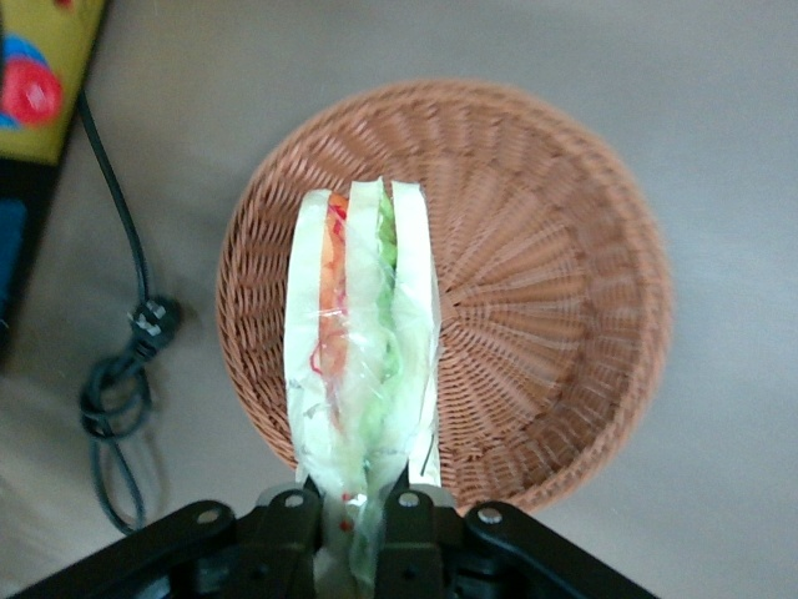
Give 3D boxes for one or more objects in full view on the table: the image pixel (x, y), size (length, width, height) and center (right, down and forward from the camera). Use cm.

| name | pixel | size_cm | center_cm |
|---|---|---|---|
| black power cable | [153, 323] | [36.0, 9.5, 3.0] | [-22.5, 2.7, 39.7] |

